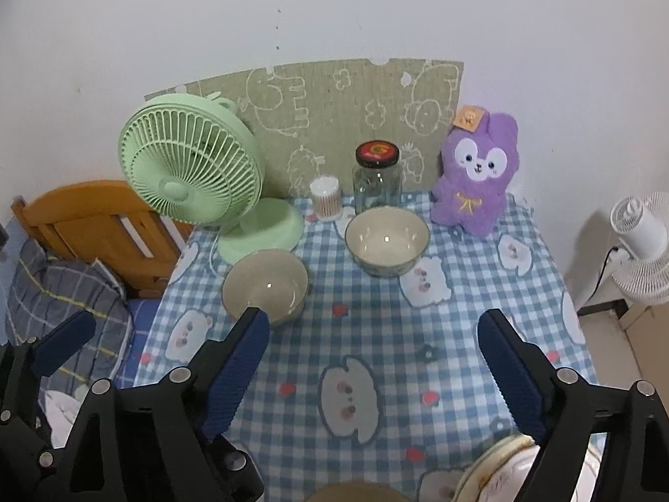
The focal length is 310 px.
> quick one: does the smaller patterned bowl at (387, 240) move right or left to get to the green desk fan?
left
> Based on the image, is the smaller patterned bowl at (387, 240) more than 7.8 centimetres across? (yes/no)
yes
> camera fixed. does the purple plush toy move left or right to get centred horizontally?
left
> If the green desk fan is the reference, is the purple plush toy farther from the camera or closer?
farther
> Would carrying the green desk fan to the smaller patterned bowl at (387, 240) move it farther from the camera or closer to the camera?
farther
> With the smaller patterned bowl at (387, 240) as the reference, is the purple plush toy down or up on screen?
up
